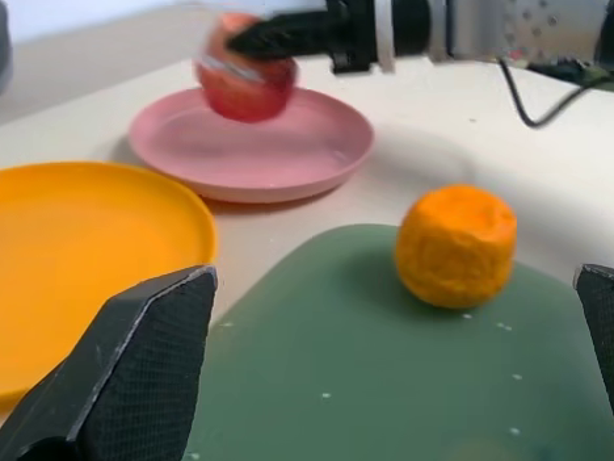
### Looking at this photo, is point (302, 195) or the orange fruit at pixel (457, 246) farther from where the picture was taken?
Point (302, 195).

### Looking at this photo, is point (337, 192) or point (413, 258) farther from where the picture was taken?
Point (337, 192).

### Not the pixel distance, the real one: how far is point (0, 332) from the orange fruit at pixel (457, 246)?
22.9 centimeters.

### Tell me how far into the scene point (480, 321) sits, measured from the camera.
27.6 centimeters.

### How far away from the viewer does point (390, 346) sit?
26.2 centimeters.

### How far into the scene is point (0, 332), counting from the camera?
26.4 centimeters.

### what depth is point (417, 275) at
26.8 centimeters.

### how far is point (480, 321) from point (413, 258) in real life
5.4 centimeters.

